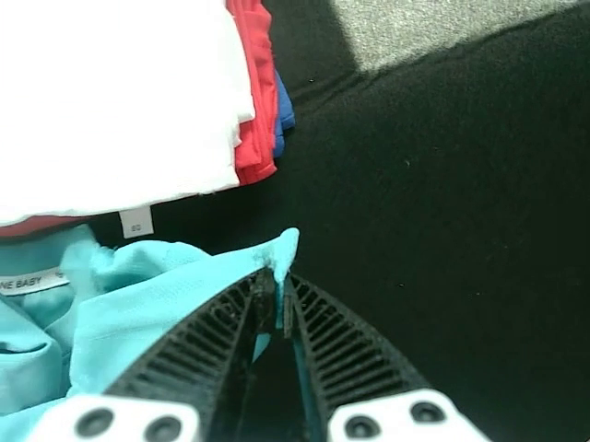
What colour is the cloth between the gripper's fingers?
Light turquoise blue
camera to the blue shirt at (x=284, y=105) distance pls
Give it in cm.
25.6 cm.
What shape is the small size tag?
Rectangular
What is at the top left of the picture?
It is a stack of folded cloth items, with a white one on top.
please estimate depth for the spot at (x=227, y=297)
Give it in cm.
11.9 cm.
